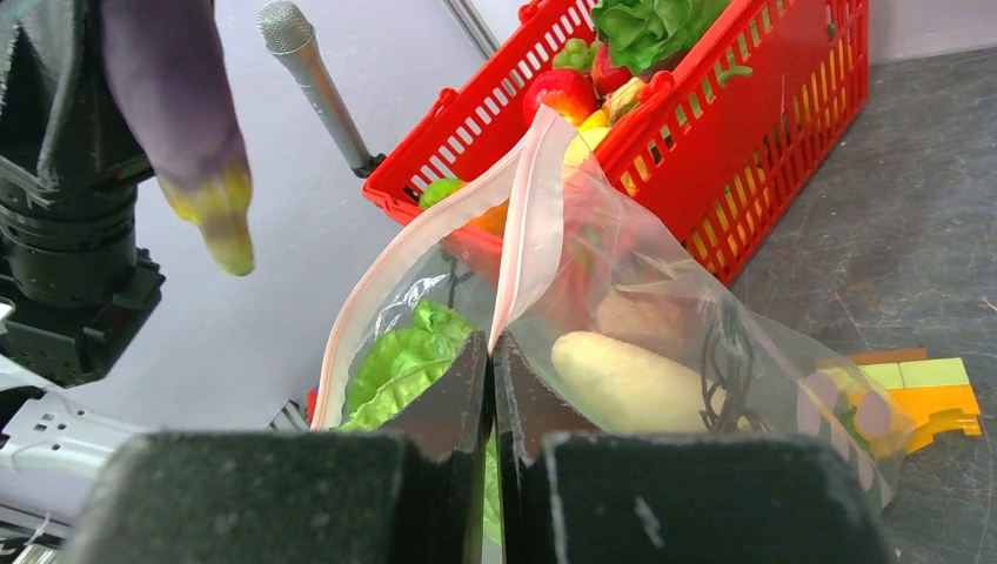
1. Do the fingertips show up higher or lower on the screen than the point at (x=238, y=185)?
lower
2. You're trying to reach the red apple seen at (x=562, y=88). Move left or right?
right
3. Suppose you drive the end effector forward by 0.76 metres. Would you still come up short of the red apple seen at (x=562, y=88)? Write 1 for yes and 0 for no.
0
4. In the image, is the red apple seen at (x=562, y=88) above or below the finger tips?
above
